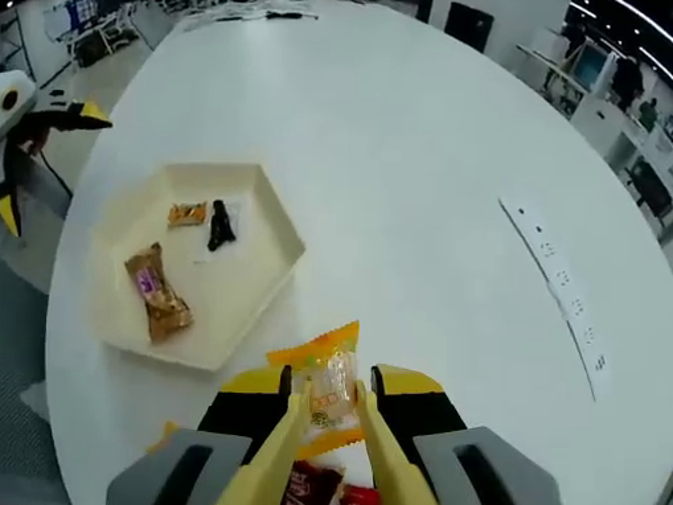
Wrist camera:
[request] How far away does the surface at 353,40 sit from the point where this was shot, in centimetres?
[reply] 62.4 cm.
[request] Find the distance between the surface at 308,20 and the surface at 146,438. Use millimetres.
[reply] 1168 mm.
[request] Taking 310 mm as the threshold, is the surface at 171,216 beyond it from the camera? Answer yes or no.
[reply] No.
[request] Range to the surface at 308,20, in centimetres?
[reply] 75.5 cm.
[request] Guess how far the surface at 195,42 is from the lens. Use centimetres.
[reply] 59.9 cm.
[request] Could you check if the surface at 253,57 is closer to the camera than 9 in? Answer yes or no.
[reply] No.
